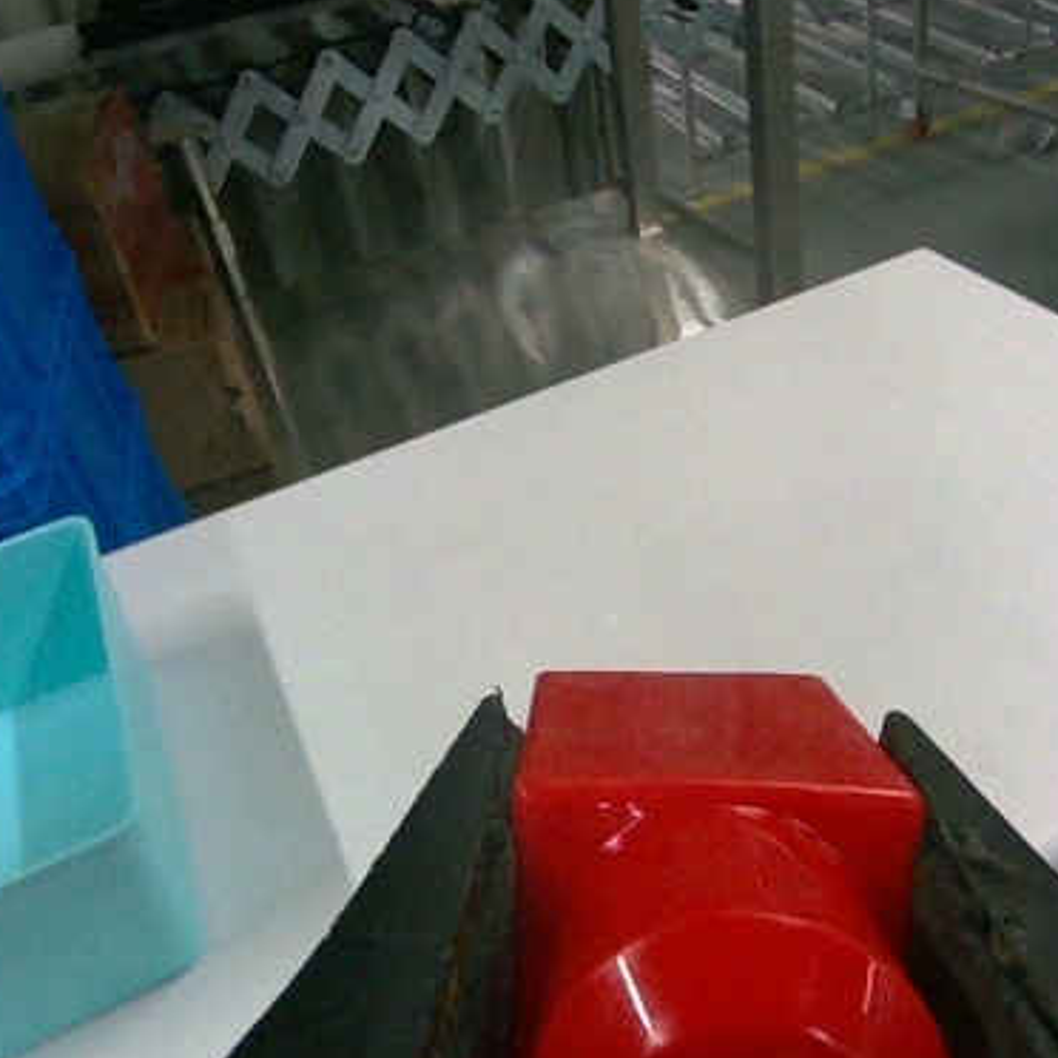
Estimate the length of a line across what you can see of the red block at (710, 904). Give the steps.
Real size: about 2.9 cm
Edge pixels: (519, 904), (908, 904)
Size in the image = 908 - 519 = 389 px
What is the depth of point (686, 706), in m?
0.102
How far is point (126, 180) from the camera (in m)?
1.224
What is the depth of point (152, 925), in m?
0.461
